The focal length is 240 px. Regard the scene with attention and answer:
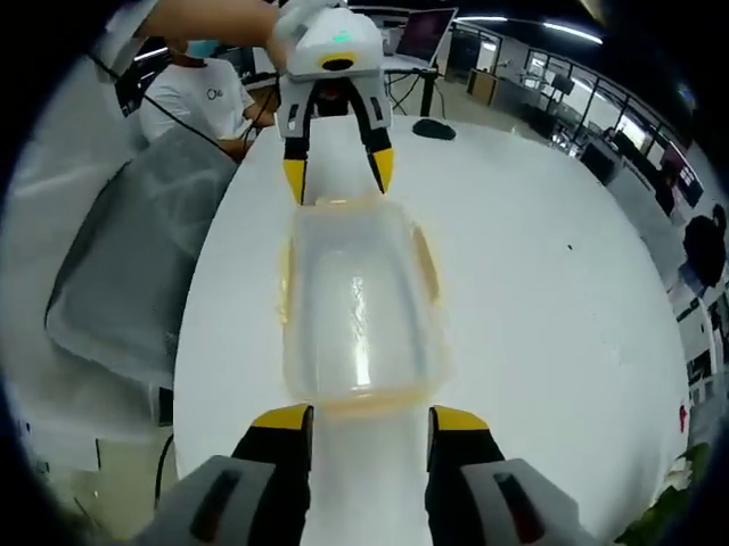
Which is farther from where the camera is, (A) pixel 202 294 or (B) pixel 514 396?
(A) pixel 202 294

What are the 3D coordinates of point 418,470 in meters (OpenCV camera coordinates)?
(0.046, 0.159, 0.164)

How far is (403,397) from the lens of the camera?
7.83 inches

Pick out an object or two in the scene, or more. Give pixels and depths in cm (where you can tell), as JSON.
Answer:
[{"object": "table", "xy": [547, 284], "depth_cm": 26.2}, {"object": "latch", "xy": [424, 256], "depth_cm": 27.8}, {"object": "grey chair", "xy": [120, 273]}, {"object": "laptop", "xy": [424, 34]}, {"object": "seated person", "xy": [199, 91]}, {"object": "container", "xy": [355, 307], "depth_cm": 24.3}]

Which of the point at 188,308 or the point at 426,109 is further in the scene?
the point at 426,109

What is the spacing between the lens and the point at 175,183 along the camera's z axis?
0.901ft

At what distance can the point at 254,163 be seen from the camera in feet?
1.307

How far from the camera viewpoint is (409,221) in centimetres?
30.7

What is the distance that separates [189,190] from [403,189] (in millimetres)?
363

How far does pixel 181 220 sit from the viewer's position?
0.289 m

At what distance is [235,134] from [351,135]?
1.703 ft

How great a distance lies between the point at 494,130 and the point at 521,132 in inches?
139.84

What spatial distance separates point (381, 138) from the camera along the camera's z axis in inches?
7.61

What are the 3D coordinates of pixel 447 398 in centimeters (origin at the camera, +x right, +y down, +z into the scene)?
(7.5, 10.1, 19.7)

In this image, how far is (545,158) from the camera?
488 millimetres

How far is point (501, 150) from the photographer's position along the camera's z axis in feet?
1.511

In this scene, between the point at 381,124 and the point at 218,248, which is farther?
the point at 218,248

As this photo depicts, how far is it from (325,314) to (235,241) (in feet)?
0.569
